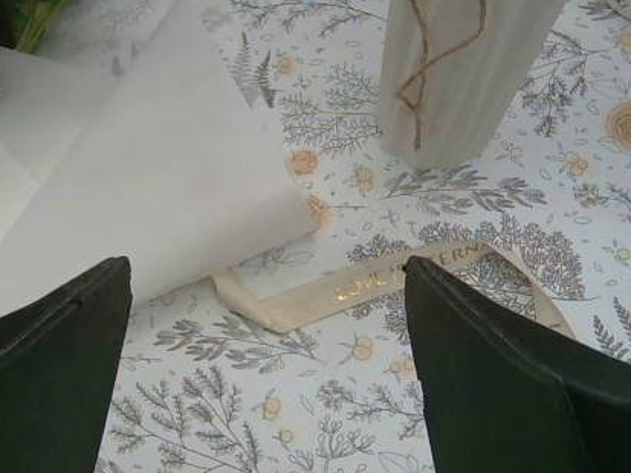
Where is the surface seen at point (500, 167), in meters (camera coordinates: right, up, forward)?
(0.128, 0.049, 0.423)

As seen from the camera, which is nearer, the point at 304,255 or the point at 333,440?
the point at 333,440

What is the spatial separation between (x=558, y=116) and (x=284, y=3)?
0.22m

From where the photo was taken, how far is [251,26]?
0.46 metres

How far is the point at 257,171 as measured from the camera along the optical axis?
39.0cm

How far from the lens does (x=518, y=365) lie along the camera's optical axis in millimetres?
84

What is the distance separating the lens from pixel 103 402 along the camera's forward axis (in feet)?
0.41

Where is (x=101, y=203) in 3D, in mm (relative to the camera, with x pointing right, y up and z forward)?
(-143, 22, 391)

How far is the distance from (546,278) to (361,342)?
127 mm

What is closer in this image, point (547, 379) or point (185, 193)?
point (547, 379)

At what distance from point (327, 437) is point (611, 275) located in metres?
0.21

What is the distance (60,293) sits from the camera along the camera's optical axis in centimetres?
11.2

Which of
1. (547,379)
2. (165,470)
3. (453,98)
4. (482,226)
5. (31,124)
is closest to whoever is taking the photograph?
(547,379)

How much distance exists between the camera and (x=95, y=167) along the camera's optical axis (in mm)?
398

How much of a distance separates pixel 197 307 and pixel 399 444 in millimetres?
154

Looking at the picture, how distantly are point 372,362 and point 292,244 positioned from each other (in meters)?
0.09

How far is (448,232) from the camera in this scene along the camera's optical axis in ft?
1.35

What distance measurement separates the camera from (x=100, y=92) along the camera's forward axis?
0.45 meters

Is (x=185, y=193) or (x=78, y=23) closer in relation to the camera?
(x=185, y=193)

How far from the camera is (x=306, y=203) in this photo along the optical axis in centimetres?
39.2

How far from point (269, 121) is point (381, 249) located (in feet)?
0.41

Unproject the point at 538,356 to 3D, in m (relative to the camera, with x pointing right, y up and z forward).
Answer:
(0.031, -0.017, 0.088)

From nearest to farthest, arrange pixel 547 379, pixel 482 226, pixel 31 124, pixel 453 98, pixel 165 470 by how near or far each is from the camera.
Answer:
1. pixel 547 379
2. pixel 453 98
3. pixel 165 470
4. pixel 482 226
5. pixel 31 124
